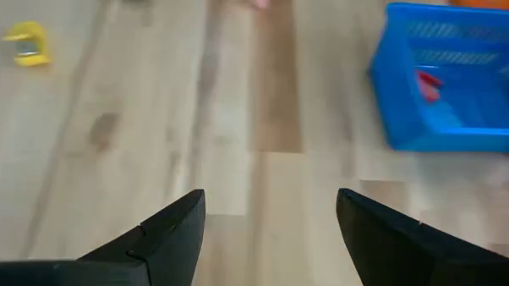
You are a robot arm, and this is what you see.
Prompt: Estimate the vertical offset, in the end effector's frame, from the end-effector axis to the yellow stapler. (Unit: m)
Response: Up: 0.061 m

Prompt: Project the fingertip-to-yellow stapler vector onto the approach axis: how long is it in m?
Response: Around 0.128 m

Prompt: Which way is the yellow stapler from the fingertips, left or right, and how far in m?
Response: Left: 0.183 m

